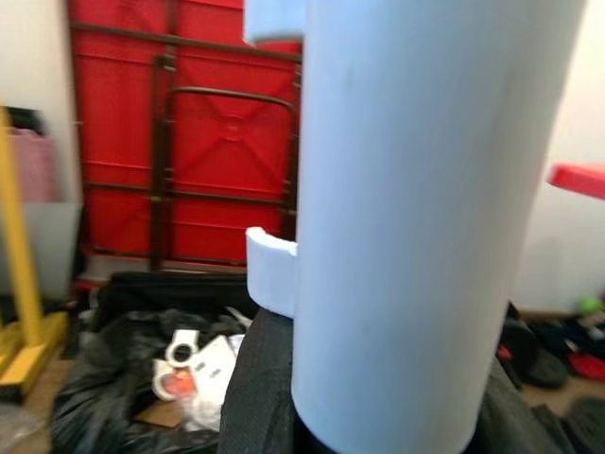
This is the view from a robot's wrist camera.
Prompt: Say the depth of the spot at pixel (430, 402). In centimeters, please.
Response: Close to 8.9 cm.

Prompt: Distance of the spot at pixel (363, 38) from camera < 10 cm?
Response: Yep.

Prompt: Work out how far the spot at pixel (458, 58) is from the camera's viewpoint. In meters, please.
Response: Approximately 0.067 m.

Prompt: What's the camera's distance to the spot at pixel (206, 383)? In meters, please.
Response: I'd estimate 0.795 m.

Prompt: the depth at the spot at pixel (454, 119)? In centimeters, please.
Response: Around 7.0 cm.

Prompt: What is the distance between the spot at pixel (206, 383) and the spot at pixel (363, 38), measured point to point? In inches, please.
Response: 33.0 in

